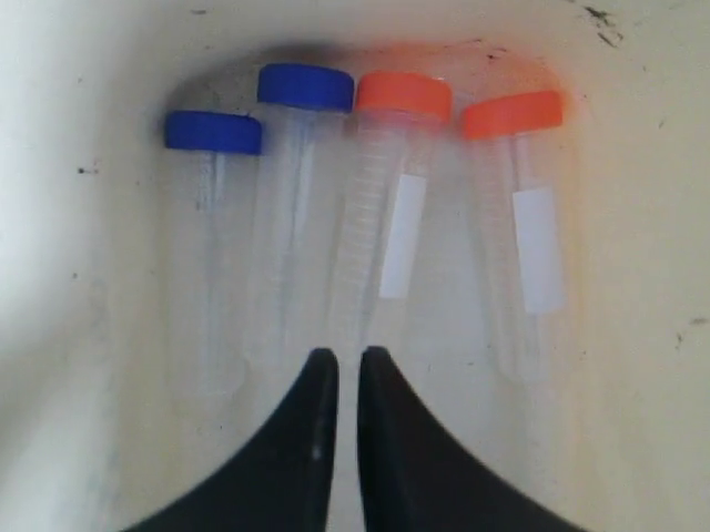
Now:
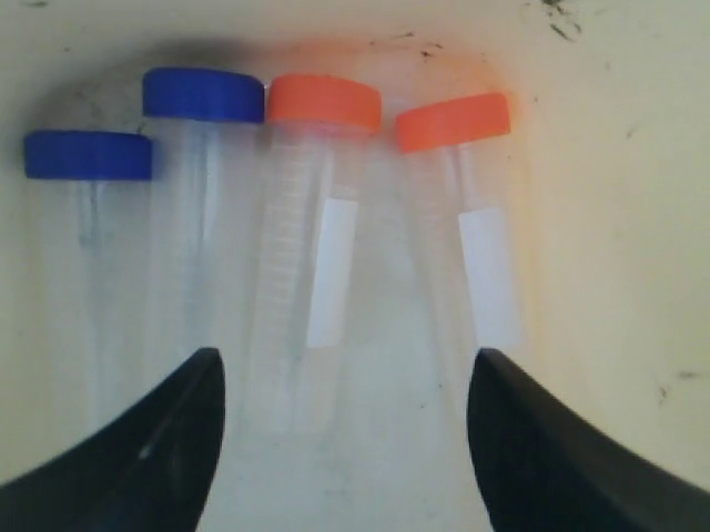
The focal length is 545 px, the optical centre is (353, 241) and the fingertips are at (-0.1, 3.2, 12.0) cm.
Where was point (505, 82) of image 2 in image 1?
[559, 82]
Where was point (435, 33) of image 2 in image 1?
[500, 40]
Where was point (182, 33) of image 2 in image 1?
[293, 36]
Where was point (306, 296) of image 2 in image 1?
[380, 255]
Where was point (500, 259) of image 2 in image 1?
[549, 234]
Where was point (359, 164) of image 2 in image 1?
[430, 147]
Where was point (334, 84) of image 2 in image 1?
[412, 81]
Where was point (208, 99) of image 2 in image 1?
[309, 90]
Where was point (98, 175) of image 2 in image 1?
[219, 149]
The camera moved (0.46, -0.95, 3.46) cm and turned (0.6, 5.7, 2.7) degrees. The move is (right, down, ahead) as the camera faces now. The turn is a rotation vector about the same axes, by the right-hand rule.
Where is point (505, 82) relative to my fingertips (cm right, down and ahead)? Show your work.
Match in image 1: (559, 82)
Lens distortion: small
With the camera's turn undone = (559, 82) rotated by (-0.6, -5.7, -2.7) degrees = (491, 85)
Disparity in x = 491 - 505 = -14 px
Pixels from centre = 491 - 353 = 138 px
Depth = (focal length * move right - pixels from centre * move ahead) / disparity = (545 * 0.46 - 138 * 3.46) / (-14) = (250.7 - 477.48) / (-14) = -226.78 / (-14) = 16.2 cm
Right of the camera = (x - centre x) * depth / focal length = (505 - 353) * 16.2 / 545 = 4.5 cm
Down from the camera = (y - centre y) * depth / focal length = (82 - 241) * 16.2 / 545 = -4.7 cm
Offset = (right, down, depth) - fingertips = (4.5, -4.7, 16.2) - (-0.1, 3.2, 12.0) = (4.6, -7.9, 4.2) cm
Would the fingertips close on that exact spot? no
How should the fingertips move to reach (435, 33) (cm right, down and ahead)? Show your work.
Match in image 1: (500, 40)
Lens distortion: small, but the shift is too small to rely on once the turn is undone
Depth ~ 15.2 cm
Right of the camera = (x - centre x) * depth / focal length = (435 - 353) * 15.2 / 545 = 2.3 cm
Down from the camera = (y - centre y) * depth / focal length = (33 - 241) * 15.2 / 545 = -5.8 cm
Offset = (right, down, depth) - fingertips = (2.3, -5.8, 15.2) - (-0.1, 3.2, 12.0) = (2.4, -9.0, 3.2) cm
Would the fingertips close on that exact spot? no
